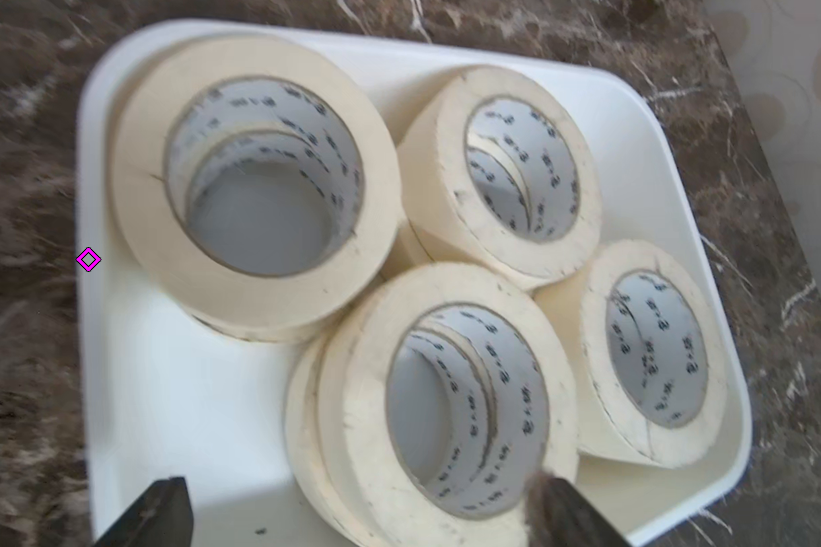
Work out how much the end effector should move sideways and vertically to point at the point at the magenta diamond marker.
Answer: 9.5 cm left, 1.2 cm up
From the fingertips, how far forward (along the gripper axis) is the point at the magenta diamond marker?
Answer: 7.7 cm
